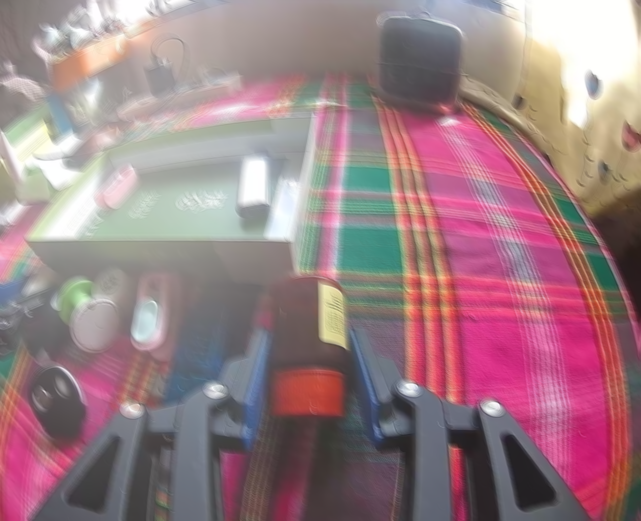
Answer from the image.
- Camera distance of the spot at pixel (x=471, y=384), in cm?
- about 10.9 cm
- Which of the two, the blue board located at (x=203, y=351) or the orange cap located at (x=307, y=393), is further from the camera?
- the blue board
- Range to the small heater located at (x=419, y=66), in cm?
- about 27.1 cm
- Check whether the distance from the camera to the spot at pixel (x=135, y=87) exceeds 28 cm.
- yes
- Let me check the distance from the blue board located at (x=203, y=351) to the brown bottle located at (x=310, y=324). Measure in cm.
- about 5.2 cm
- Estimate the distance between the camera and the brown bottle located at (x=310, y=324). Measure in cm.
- about 10.6 cm
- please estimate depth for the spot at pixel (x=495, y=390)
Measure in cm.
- about 10.6 cm
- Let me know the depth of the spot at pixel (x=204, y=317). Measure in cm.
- about 12.4 cm
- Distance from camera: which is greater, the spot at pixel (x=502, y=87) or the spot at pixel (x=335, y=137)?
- the spot at pixel (x=502, y=87)
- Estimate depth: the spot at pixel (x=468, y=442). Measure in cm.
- about 6.3 cm
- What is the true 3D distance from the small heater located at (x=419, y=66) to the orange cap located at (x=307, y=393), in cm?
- about 36.1 cm
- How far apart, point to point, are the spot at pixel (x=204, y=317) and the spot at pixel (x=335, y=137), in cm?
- about 21.6 cm
